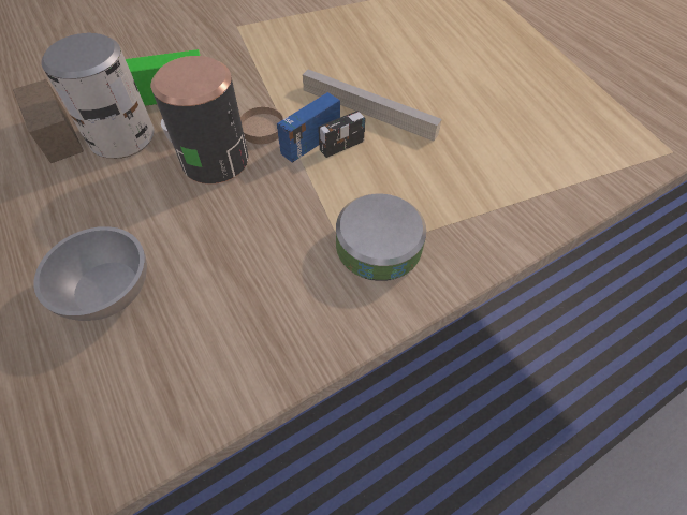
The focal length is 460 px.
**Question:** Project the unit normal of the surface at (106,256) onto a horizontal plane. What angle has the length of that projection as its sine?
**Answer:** 52 degrees

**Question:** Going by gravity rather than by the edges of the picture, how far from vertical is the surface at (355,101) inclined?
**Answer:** 1 degree

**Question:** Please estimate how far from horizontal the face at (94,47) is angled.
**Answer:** 0 degrees

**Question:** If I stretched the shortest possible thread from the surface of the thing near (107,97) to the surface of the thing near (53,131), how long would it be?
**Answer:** 7 mm

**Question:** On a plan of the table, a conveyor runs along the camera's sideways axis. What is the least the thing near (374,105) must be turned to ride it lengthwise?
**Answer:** 31 degrees

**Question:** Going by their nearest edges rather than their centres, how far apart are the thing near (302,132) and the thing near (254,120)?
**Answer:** 21 mm

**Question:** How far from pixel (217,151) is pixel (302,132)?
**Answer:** 94 mm

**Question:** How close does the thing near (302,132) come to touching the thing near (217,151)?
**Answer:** 36 mm

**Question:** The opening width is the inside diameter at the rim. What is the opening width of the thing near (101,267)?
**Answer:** 82 mm

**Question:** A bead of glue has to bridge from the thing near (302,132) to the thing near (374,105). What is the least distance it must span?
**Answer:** 37 mm

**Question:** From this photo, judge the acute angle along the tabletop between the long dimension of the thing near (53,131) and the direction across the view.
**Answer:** 58 degrees

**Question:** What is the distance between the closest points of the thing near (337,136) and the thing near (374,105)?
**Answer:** 36 mm

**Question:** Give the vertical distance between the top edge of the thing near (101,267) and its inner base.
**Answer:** 32 mm

